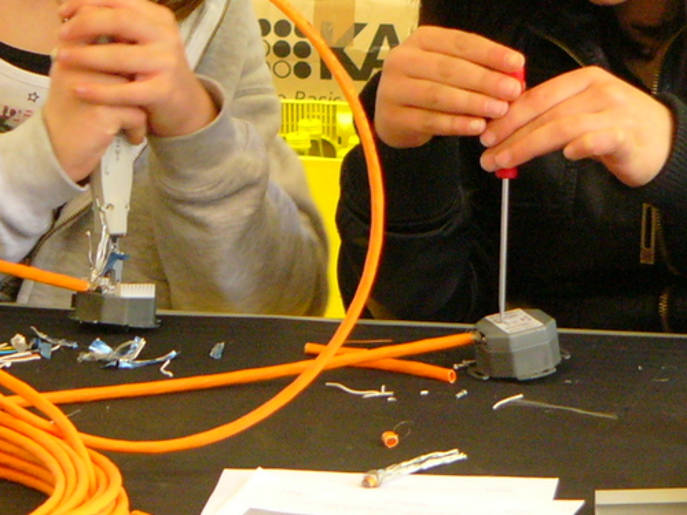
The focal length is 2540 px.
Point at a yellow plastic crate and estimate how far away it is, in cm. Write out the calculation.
Location: (320, 162)
Edge pixels: (313, 100), (341, 315)
Size in the image = sqrt((341 - 313)^2 + (315 - 100)^2) = 217 px
Actual size ≈ 20.8 cm
Distance = focal length * actual size / size in the image = 2540 * 20.8 / 217 = 243.5 cm
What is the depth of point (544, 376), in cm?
165.7
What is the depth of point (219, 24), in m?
2.054
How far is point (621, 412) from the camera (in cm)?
160.4
